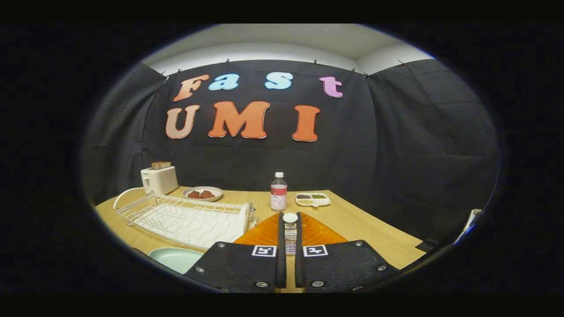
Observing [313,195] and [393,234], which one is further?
[313,195]

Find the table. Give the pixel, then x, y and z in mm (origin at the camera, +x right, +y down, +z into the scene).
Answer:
(374, 237), at (269, 253, 316)

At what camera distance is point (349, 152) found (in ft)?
2.820

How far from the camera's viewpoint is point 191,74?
0.705 metres

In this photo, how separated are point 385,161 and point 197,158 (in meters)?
1.209

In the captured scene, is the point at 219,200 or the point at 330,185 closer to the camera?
the point at 219,200

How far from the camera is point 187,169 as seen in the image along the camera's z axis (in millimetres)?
763

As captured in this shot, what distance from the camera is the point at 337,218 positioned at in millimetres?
479

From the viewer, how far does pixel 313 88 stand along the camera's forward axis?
81.8 cm

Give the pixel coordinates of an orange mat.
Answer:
(260, 234)

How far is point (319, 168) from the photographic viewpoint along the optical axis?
856 mm

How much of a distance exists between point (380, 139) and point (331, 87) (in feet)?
1.761

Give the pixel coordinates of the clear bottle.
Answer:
(278, 190)

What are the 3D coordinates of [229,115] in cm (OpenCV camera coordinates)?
(-32.9, -33.4, 77.2)

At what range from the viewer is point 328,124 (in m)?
0.845

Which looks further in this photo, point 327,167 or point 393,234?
point 327,167

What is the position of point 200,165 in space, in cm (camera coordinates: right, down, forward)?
(-51.1, 0.6, 77.2)

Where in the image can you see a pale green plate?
[176,259]

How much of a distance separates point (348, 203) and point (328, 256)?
661mm

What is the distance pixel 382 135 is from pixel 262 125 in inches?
31.69

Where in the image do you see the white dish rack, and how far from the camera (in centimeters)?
(185, 215), 39.0 centimeters

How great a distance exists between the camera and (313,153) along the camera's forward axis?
2.777 feet
